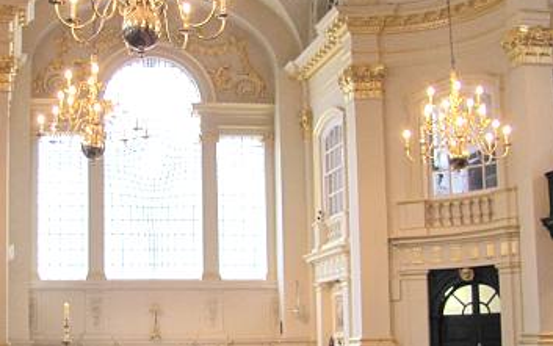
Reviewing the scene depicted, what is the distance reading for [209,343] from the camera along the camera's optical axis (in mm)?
25300

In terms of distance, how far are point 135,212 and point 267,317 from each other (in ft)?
12.4

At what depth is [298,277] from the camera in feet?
83.8

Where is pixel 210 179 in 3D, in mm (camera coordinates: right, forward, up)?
(-1512, 26106, -143)

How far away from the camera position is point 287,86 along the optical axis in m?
26.3

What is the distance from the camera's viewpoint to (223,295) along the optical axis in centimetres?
2563

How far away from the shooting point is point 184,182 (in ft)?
86.0

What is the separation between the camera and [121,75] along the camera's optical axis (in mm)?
26066

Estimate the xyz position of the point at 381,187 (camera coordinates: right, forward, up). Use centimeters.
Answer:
(191, 2116, -25)

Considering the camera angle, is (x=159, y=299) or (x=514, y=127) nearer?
(x=514, y=127)

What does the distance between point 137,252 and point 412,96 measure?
776 centimetres

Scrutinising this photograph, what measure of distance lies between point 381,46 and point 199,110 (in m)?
6.04

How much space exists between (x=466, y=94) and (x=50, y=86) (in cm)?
961

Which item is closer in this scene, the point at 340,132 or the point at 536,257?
the point at 536,257

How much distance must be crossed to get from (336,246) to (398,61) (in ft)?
12.7

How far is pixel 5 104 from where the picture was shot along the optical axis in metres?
19.7

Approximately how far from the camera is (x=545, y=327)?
18761 mm

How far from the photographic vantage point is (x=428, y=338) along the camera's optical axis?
20.7 m

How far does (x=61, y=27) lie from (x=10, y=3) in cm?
592

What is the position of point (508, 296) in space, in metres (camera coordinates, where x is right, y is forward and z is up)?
(3.89, 19.70, -2.08)
